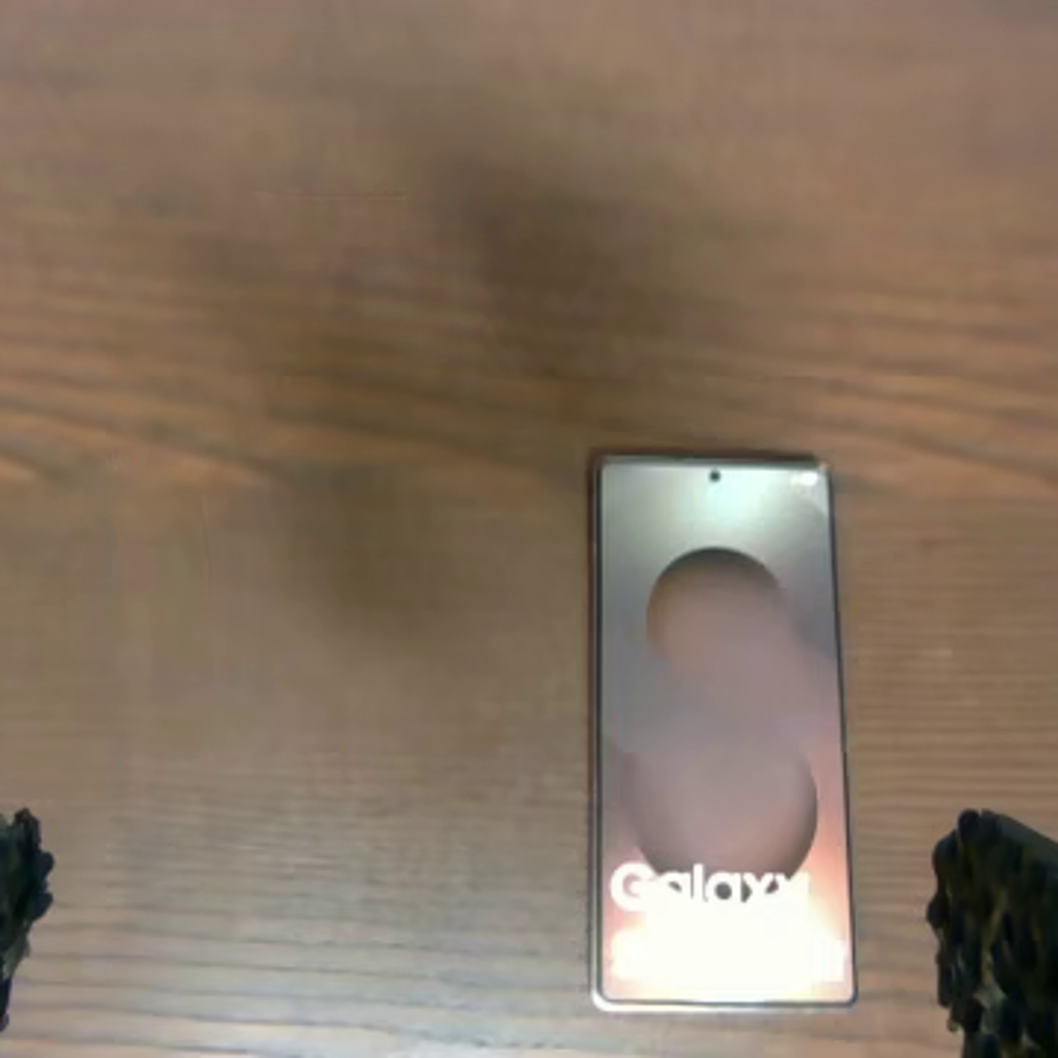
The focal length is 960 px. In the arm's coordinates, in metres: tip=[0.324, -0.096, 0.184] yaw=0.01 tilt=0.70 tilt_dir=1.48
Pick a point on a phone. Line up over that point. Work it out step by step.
Phone: at (721, 721)
Spot straight below the gripper: (430, 800)
Offset right in the image ≈ 0.087 m
Offset up in the image ≈ 0.023 m
Image right, in the arm's axes = (cos(yaw), sin(yaw)) = (cos(0.01), sin(0.01)) = (1.000, 0.010)
Image up, in the arm's axes = (-sin(yaw), cos(yaw)) = (-0.010, 1.000)
Move = offset right · image right + offset up · image up = 0.087 · (1.000, 0.010) + 0.023 · (-0.010, 1.000) = (0.087, 0.024) m
New position = tip + move = (0.324, -0.096) + (0.087, 0.024) = (0.411, -0.072) m
Distance to move = √(0.087² + 0.024²) = 0.090 m
Lined up before moving (within 0.02 m)? 0.090 ≥ 0.02, so no
